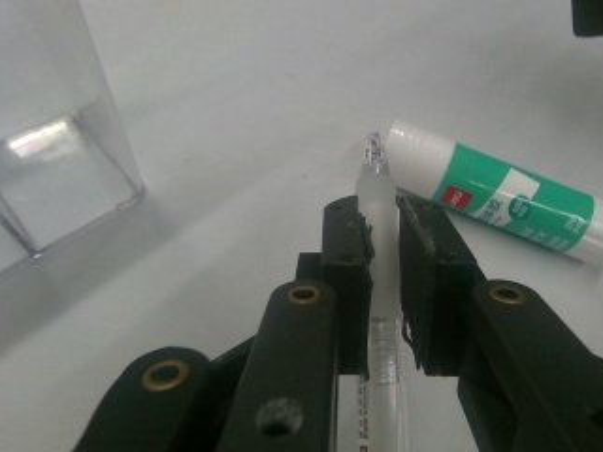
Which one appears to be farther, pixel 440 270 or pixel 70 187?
pixel 70 187

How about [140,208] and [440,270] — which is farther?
[140,208]

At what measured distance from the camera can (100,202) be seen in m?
0.156

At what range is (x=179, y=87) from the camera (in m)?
0.198

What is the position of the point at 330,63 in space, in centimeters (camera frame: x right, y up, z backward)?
(1.6, 8.8, -22.0)

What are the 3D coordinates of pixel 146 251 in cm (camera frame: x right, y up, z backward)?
(-5.4, -0.9, -14.9)

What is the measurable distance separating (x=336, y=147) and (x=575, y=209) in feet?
0.329

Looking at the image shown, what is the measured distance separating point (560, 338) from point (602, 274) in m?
0.132

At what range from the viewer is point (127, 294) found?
0.140m

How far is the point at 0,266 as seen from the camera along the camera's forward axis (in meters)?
0.139

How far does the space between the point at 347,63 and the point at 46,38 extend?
149mm

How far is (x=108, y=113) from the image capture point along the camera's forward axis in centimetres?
18.5

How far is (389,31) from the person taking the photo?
242mm

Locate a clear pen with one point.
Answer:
[377,189]

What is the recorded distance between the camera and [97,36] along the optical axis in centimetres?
21.4

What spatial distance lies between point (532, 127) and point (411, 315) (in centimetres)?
17.2

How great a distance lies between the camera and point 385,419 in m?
0.081

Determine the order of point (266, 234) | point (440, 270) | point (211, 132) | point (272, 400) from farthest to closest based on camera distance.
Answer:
point (211, 132), point (266, 234), point (440, 270), point (272, 400)
